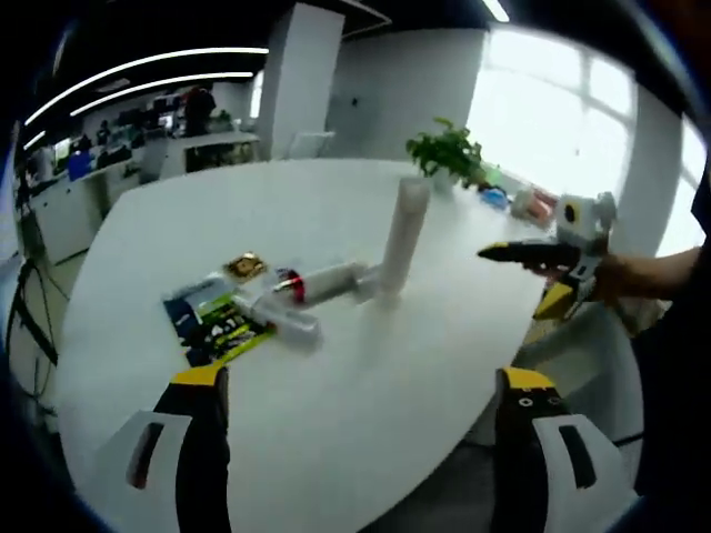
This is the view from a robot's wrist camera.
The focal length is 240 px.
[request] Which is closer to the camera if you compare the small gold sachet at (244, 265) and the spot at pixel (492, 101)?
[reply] the small gold sachet at (244, 265)
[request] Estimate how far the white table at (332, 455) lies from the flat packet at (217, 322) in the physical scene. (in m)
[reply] ~0.211m
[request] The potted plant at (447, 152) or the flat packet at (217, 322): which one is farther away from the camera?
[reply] the potted plant
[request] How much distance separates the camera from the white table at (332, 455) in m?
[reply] ~0.166m
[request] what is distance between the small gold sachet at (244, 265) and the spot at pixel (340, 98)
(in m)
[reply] ~3.739m
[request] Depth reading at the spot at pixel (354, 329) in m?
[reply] ~0.304m
